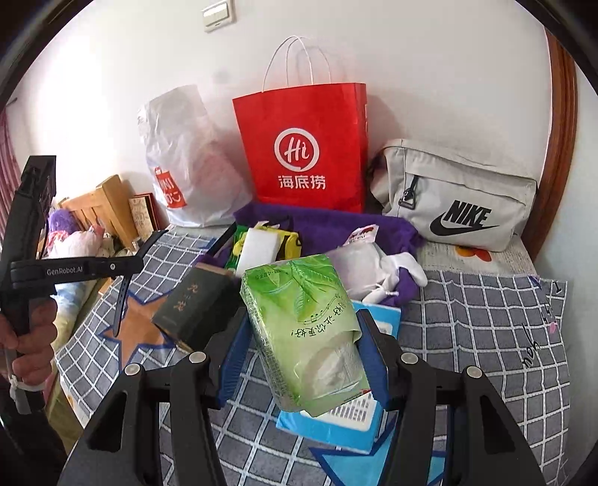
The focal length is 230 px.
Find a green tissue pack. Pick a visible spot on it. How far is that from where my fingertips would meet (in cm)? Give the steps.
Where the fingertips would meet: pixel (305, 318), depth ≈ 12.9 cm
Green tissue pack: pixel (302, 314), depth ≈ 10.4 cm
Forward = object depth - fingertip depth = 10.4 - 12.9 = -2.5 cm
Right of the fingertips ≈ -0.2 cm
Down from the fingertips ≈ -0.9 cm
Total distance = sqrt(forward^2 + right^2 + down^2) = sqrt((-2.5)^2 + (-0.2)^2 + (-0.9)^2) = 2.7 cm
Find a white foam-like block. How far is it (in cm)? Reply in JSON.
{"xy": [260, 247], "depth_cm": 34.4}
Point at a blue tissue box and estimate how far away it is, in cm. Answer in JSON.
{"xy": [351, 425], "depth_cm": 15.5}
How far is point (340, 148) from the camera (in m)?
0.361
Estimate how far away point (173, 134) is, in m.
0.345
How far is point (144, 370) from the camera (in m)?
0.063
